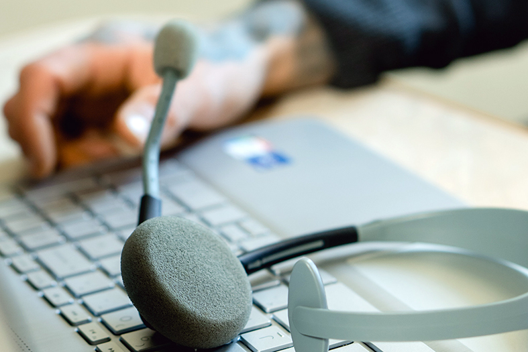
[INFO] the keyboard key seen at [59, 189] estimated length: 4 centimeters
